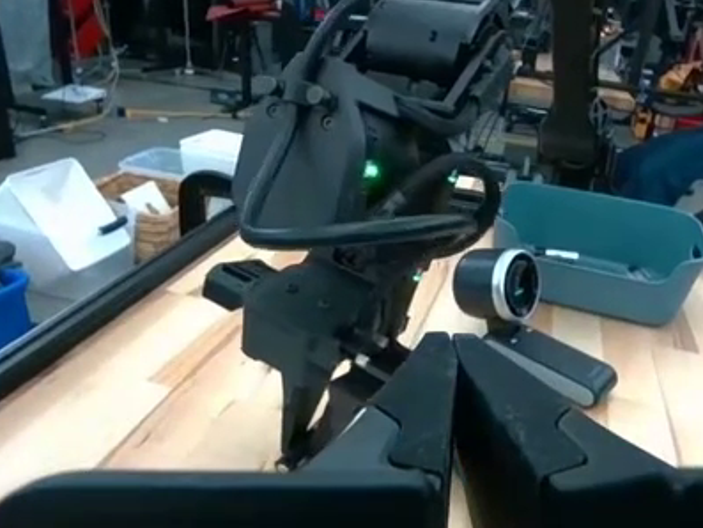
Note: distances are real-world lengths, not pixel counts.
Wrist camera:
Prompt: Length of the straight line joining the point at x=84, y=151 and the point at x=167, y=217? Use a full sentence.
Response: Taking depth into account, the point at x=84, y=151 and the point at x=167, y=217 are 1.54 meters apart.

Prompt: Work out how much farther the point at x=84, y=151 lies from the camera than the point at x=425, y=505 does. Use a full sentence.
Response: From the viewpoint, the point at x=84, y=151 is farther than the point at x=425, y=505 by approximately 3.46 meters.

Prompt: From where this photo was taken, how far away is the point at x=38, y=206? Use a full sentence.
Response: Seen from the camera, the point at x=38, y=206 lies at a depth of 2.05 meters.

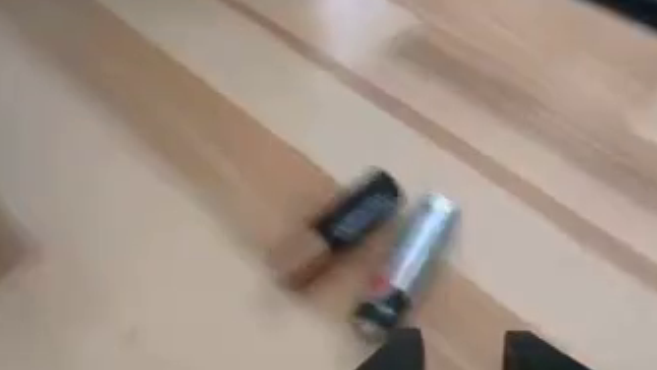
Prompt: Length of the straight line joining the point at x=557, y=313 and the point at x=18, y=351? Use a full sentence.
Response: Taking depth into account, the point at x=557, y=313 and the point at x=18, y=351 are 0.17 meters apart.

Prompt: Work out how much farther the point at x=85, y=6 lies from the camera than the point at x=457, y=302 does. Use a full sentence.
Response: From the viewpoint, the point at x=85, y=6 is farther than the point at x=457, y=302 by approximately 0.14 meters.

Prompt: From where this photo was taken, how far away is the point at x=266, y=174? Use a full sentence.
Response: Seen from the camera, the point at x=266, y=174 lies at a depth of 0.24 meters.

